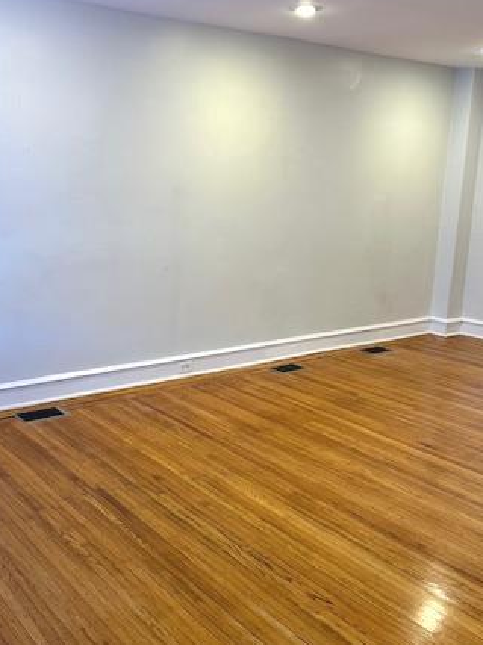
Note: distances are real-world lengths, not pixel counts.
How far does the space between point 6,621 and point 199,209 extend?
312 centimetres

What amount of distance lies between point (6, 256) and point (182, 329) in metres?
1.36

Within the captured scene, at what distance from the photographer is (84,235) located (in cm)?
412

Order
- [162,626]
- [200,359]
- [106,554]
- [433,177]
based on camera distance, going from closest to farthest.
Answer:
[162,626]
[106,554]
[200,359]
[433,177]

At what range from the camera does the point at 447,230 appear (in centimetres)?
633

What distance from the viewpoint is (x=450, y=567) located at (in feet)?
8.45

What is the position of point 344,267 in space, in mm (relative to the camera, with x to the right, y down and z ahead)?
(860, -460, 5686)

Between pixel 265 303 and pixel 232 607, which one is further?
pixel 265 303

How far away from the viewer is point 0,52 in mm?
3639

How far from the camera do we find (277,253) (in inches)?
204

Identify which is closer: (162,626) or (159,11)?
(162,626)

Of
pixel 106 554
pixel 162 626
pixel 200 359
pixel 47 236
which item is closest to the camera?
pixel 162 626

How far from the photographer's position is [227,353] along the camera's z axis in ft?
16.4

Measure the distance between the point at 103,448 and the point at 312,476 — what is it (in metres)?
1.10

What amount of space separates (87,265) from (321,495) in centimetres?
208

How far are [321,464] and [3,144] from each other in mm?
2477

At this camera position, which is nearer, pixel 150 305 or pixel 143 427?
pixel 143 427

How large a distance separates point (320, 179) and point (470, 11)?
1714 millimetres

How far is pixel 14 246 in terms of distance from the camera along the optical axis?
12.7 ft

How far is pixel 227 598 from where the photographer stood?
7.50 ft

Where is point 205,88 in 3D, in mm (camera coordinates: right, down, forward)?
(-246, -1556, 4511)

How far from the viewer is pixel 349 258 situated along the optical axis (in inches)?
224

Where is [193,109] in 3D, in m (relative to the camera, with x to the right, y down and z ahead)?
(-0.33, -1.41, 4.48)
